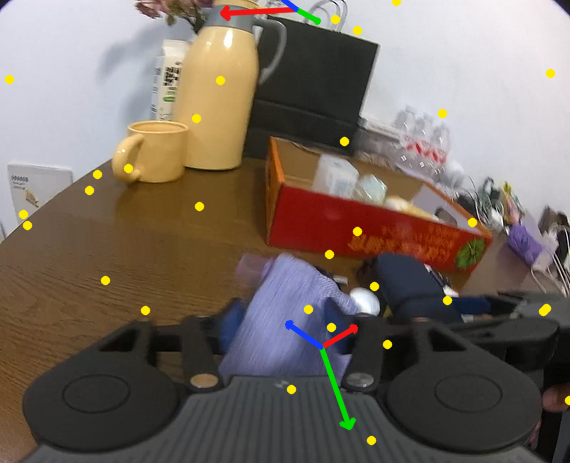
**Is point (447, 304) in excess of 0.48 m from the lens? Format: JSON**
{"result": false}

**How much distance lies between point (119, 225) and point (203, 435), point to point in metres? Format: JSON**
{"result_m": 0.272}

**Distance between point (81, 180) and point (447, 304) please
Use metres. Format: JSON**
{"result_m": 0.489}

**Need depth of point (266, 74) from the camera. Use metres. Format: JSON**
{"result_m": 0.397}

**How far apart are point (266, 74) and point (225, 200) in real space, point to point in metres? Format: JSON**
{"result_m": 0.240}

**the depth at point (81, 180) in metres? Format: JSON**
{"result_m": 0.314}

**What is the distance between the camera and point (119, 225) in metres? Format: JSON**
{"result_m": 0.252}

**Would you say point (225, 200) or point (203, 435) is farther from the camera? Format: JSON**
{"result": "point (225, 200)"}

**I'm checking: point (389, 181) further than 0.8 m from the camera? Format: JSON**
{"result": false}

